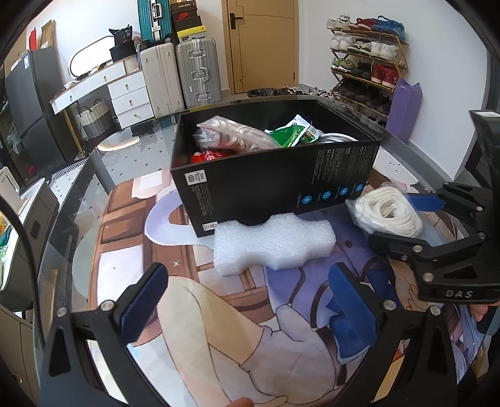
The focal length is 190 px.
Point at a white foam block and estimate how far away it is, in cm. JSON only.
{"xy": [280, 243], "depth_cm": 13.3}
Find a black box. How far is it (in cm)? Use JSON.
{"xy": [247, 188], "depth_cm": 13.8}
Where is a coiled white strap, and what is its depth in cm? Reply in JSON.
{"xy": [384, 209], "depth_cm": 14.9}
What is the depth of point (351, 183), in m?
0.166
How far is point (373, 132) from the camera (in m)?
0.330
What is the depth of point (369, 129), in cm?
34.5
